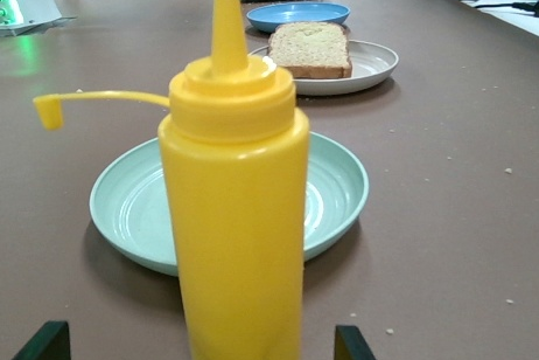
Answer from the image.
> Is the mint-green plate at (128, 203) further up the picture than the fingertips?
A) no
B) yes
B
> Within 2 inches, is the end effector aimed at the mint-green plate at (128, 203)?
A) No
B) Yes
A
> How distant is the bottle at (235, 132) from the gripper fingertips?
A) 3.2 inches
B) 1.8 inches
A
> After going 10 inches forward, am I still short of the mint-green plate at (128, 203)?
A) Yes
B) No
B
